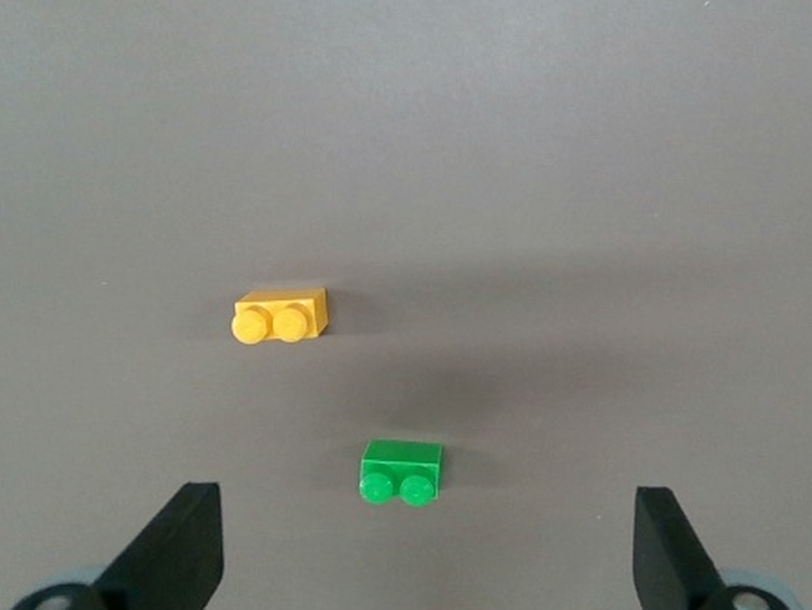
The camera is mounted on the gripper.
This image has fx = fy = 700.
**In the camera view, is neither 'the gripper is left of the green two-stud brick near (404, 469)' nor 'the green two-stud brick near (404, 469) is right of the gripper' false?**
No.

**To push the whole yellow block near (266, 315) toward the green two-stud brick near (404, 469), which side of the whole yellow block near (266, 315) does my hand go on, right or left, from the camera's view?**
Left.

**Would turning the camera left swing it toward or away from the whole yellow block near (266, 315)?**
Toward.

